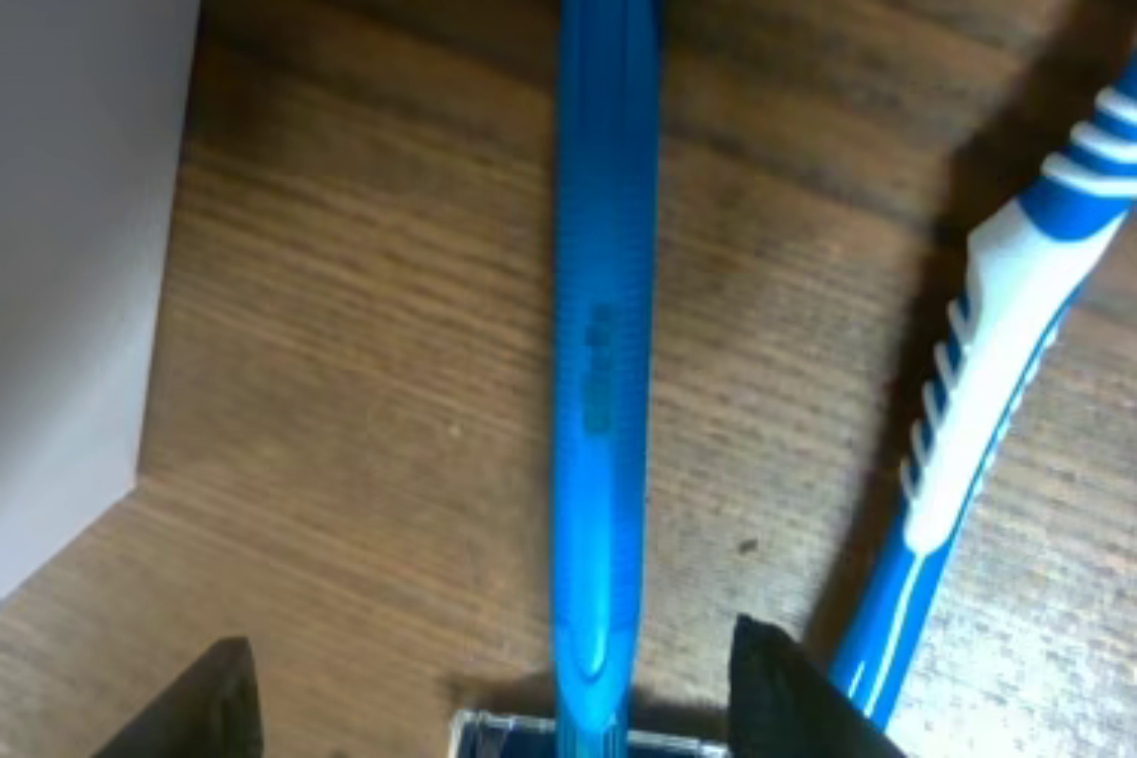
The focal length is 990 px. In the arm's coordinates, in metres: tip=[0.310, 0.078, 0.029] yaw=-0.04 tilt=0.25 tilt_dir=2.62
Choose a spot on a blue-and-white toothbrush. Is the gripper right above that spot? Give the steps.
Blue-and-white toothbrush: pixel (1041, 244)
Spot straight below the gripper: (524, 498)
Gap right in the image ≈ 0.054 m
Gap up in the image ≈ 0.040 m
Image right, in the arm's axes = (cos(yaw), sin(yaw)) = (cos(-0.04), sin(-0.04)) = (0.999, -0.040)
Image up, in the arm's axes = (-sin(yaw), cos(yaw)) = (0.040, 0.999)
Move = gap right × image right + gap up × image up = 0.054 × (0.999, -0.040) + 0.040 × (0.040, 0.999) = (0.056, 0.038) m
Target = tip + move = (0.310, 0.078) + (0.056, 0.038) = (0.366, 0.116) m
Distance to move = √(0.056² + 0.038²) = 0.068 m
Lined up (within 0.02 m)? 0.068 ≥ 0.02, so no
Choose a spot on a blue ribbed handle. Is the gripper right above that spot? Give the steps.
Blue ribbed handle: pixel (607, 40)
Spot straight below the gripper: (524, 498)
Gap right in the image ≈ 0.009 m
Gap up in the image ≈ 0.060 m
Image right, in the arm's axes = (cos(yaw), sin(yaw)) = (cos(-0.04), sin(-0.04)) = (0.999, -0.040)
Image up, in the arm's axes = (-sin(yaw), cos(yaw)) = (0.040, 0.999)
Move = gap right × image right + gap up × image up = 0.009 × (0.999, -0.040) + 0.060 × (0.040, 0.999) = (0.011, 0.060) m
Target = tip + move = (0.310, 0.078) + (0.011, 0.060) = (0.321, 0.138) m
Distance to move = √(0.011² + 0.060²) = 0.061 m
Lined up (within 0.02 m)? 0.061 ≥ 0.02, so no
